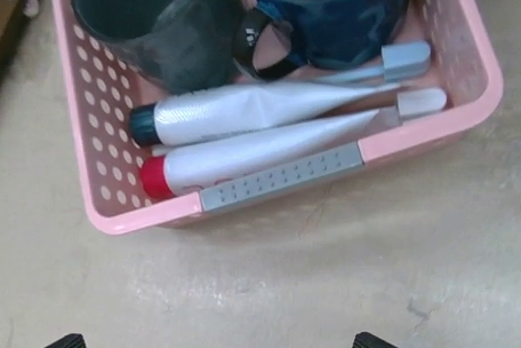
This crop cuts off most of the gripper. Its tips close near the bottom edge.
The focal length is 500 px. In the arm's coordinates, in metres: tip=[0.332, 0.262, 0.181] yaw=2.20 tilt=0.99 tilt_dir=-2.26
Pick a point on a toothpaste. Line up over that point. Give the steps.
Toothpaste: at (223, 112)
Where the gripper would land: (320, 331)
Error right in the image ≈ -0.043 m
Error up in the image ≈ 0.128 m
Image right, in the arm's axes = (cos(yaw), sin(yaw)) = (cos(2.20), sin(2.20)) = (-0.589, 0.808)
Image up, in the arm's axes = (-sin(yaw), cos(yaw)) = (-0.808, -0.589)
Move = error right × image right + error up × image up = -0.043 × (-0.589, 0.808) + 0.128 × (-0.808, -0.589) = (-0.078, -0.110) m
Target = tip + move = (0.332, 0.262) + (-0.078, -0.110) = (0.254, 0.152) m
Length of the move = √((-0.078)² + (-0.110)²) = 0.135 m
Lined up before moving (within 0.02 m)? 0.135 ≥ 0.02, so no
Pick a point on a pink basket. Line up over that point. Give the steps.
Pink basket: at (109, 89)
Where the gripper would land: (320, 331)
Error right in the image ≈ -0.117 m
Error up in the image ≈ 0.152 m
Image right, in the arm's axes = (cos(yaw), sin(yaw)) = (cos(2.20), sin(2.20)) = (-0.589, 0.808)
Image up, in the arm's axes = (-sin(yaw), cos(yaw)) = (-0.808, -0.589)
Move = error right × image right + error up × image up = -0.117 × (-0.589, 0.808) + 0.152 × (-0.808, -0.589) = (-0.054, -0.184) m
Target = tip + move = (0.332, 0.262) + (-0.054, -0.184) = (0.278, 0.078) m
Length of the move = √((-0.054)² + (-0.184)²) = 0.192 m
Lined up before moving (within 0.02 m)? 0.192 ≥ 0.02, so no
